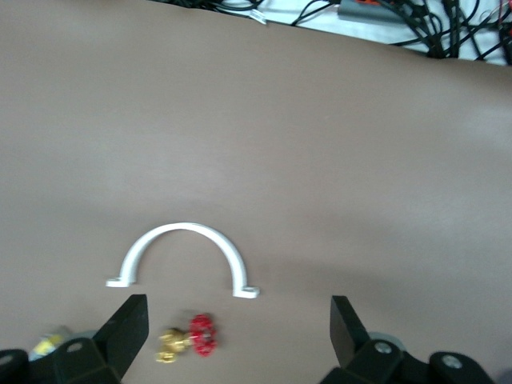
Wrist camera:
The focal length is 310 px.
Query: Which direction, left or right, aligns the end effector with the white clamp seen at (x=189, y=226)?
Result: Left
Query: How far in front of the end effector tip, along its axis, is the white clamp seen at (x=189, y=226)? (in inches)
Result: Approx. 9.9 inches
